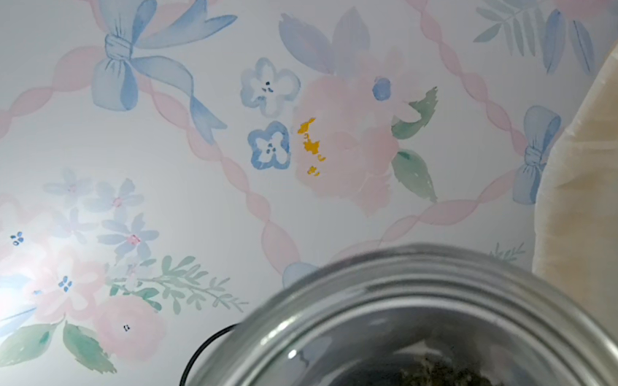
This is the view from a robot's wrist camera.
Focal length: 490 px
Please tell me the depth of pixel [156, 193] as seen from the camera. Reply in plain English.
I'd estimate 27.4 inches.
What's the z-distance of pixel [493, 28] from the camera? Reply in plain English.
25.9 inches.
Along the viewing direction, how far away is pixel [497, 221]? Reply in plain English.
Pixel [497, 221] sits about 28.1 inches away.
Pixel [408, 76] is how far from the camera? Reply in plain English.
Looks like 26.4 inches.
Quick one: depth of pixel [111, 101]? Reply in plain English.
Approximately 26.5 inches.
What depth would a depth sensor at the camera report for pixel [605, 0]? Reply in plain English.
That's 25.5 inches.
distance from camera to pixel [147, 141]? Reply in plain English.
Depth: 26.9 inches.
